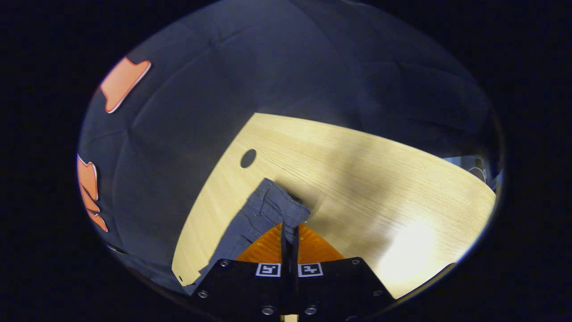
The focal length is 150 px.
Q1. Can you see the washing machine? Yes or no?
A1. No

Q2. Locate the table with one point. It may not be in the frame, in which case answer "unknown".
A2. [357, 179]

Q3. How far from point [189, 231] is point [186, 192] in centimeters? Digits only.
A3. 15.5

